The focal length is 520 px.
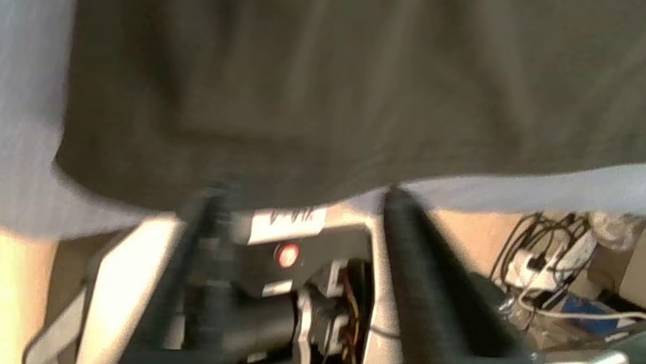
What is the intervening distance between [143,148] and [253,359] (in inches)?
23.17

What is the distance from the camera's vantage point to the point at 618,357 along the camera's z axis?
18.58 inches

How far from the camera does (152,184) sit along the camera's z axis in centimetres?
17.5

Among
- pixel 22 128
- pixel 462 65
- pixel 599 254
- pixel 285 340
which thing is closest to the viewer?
pixel 22 128

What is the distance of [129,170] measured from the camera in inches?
6.71

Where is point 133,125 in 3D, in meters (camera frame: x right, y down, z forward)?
(-0.061, -0.018, 0.164)

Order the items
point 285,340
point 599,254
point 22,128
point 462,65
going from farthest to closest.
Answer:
1. point 599,254
2. point 285,340
3. point 462,65
4. point 22,128

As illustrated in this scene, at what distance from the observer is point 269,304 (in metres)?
0.679

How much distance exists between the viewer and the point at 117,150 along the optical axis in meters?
0.166

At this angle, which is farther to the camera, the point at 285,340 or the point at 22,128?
the point at 285,340

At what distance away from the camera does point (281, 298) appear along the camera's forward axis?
2.275 ft

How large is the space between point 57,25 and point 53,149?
4.3cm

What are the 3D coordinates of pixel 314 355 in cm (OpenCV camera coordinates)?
(-1.5, 25.1, 74.4)

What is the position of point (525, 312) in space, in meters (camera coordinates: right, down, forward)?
(0.483, 0.318, 1.299)

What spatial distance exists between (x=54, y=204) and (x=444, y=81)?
0.534 ft

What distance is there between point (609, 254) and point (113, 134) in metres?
1.491

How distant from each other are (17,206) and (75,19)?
0.268 ft

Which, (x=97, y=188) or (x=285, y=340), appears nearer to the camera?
(x=97, y=188)

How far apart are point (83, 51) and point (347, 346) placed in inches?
27.50

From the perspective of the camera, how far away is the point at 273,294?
0.667 metres

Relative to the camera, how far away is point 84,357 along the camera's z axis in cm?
52.1

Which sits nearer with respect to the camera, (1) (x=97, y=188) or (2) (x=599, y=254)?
(1) (x=97, y=188)

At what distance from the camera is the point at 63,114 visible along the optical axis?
15.5 centimetres
